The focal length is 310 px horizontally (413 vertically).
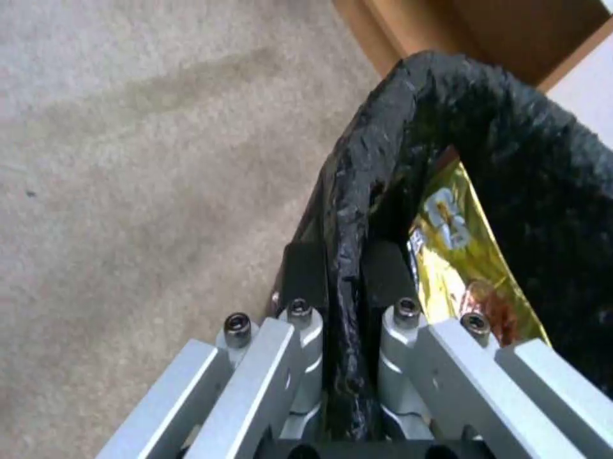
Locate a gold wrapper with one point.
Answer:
(460, 255)

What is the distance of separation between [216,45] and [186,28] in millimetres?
43

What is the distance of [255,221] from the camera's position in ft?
1.286

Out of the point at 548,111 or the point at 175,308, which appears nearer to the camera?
the point at 548,111

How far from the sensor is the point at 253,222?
15.35 inches

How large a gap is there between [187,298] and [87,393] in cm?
10.2

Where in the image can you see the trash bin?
[460, 96]

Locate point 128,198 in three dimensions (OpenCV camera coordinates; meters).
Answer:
(-0.194, -0.027, 0.335)

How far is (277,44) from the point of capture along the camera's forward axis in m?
0.527

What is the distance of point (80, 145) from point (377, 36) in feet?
1.662

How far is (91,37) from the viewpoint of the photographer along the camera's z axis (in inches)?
15.03

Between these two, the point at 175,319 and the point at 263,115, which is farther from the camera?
the point at 263,115

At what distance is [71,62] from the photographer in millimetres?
359

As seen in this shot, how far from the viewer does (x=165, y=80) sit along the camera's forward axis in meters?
0.407

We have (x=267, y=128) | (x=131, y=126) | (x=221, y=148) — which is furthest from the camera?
(x=267, y=128)

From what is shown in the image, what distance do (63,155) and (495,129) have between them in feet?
1.273

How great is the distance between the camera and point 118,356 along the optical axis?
283 millimetres

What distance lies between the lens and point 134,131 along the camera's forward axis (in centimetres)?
36.4

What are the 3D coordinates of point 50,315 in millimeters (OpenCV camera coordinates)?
(-227, 55, 272)
